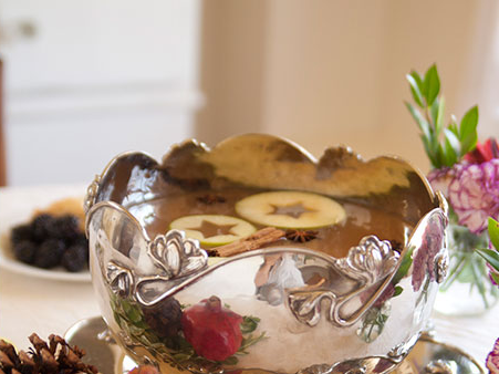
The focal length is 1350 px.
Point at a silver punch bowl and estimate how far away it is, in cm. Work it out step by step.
Pixel: (271, 290)
Endpoints: (92, 253), (430, 307)
Size in the image = √((430 - 92)² + (307 - 253)²) = 342 px
True size ≈ 23.9 cm
Distance = focal length × true size / size in the image = 1350 × 23.9 / 342 = 94.3 cm
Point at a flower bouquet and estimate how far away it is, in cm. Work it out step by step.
Pixel: (471, 189)
Endpoints: (434, 65), (487, 307)
Size in the image = √((487 - 434)² + (307 - 65)²) = 248 px
True size ≈ 22.1 cm
Distance = focal length × true size / size in the image = 1350 × 22.1 / 248 = 120.3 cm
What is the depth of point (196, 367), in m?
0.927
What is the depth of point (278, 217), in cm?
113.0
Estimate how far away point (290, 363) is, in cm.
91.4
